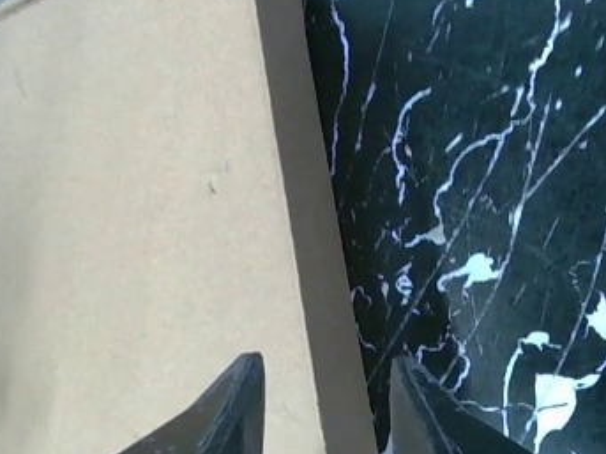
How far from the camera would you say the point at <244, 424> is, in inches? Roughly 5 in
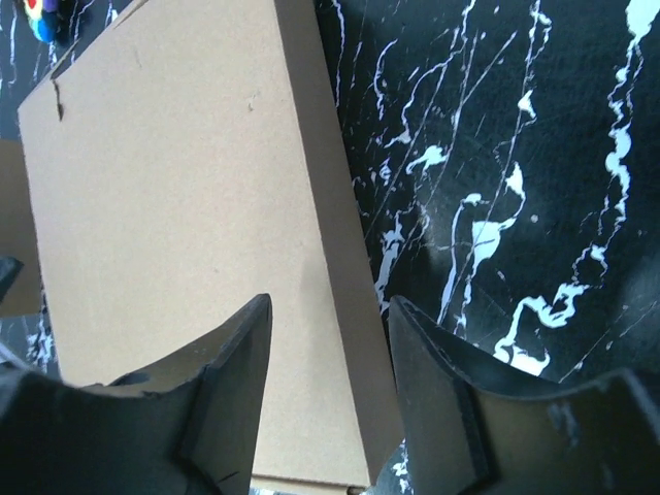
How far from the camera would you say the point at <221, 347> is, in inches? Roughly 4 in
